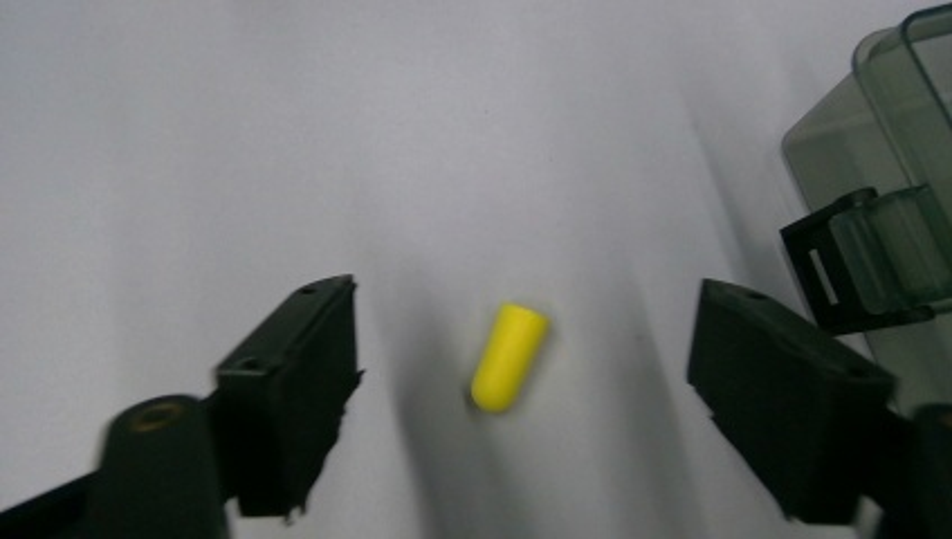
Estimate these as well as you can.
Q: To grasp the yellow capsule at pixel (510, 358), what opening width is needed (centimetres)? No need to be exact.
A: The yellow capsule at pixel (510, 358) is roughly 1 cm across.
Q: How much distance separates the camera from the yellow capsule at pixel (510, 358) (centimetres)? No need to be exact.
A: Looking through the camera, the yellow capsule at pixel (510, 358) is about 11 cm away.
